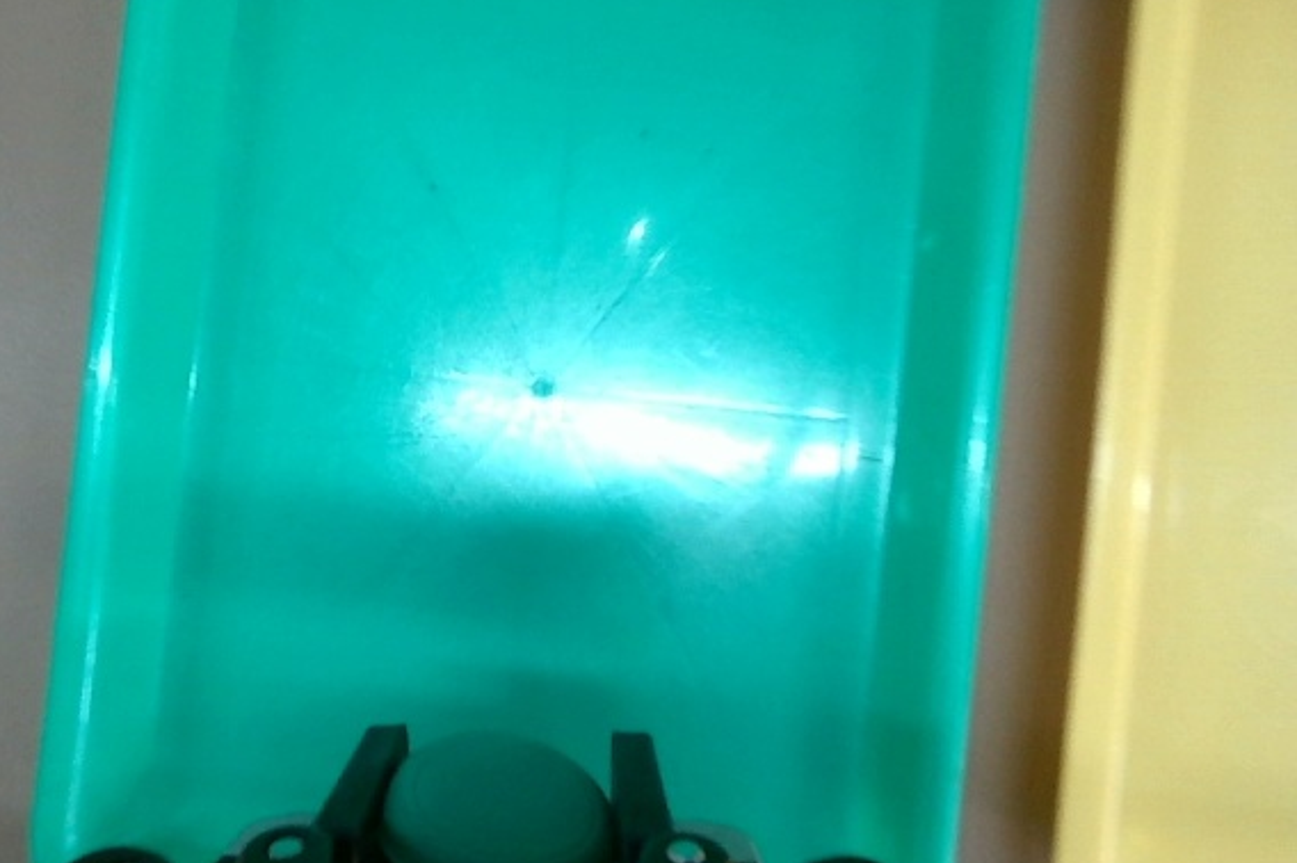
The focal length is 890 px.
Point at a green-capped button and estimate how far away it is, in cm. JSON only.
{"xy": [498, 829], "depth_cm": 12.8}
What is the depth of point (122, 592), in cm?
25.2
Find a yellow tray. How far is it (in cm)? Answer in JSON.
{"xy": [1206, 482], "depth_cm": 25.9}
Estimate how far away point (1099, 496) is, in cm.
23.3
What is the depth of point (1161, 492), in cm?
25.9
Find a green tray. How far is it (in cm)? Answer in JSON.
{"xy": [521, 254], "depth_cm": 26.4}
